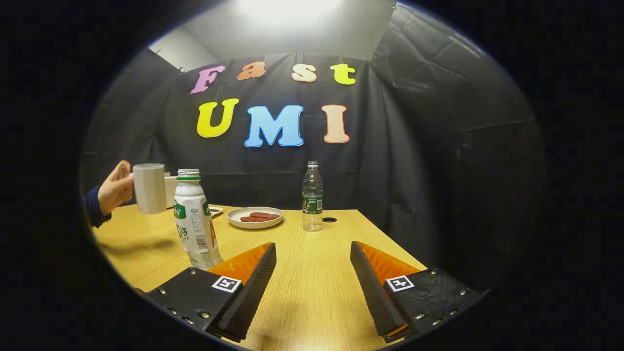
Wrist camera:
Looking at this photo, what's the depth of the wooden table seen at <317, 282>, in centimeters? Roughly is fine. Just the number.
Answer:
20
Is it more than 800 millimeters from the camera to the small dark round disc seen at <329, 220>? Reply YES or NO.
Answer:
NO
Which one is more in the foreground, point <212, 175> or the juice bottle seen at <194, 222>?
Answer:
juice bottle seen at <194, 222>
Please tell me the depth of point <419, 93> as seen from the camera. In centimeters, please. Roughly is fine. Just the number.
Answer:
59
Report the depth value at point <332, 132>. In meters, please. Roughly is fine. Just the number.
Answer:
0.96
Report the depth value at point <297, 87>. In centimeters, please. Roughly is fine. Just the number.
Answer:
94
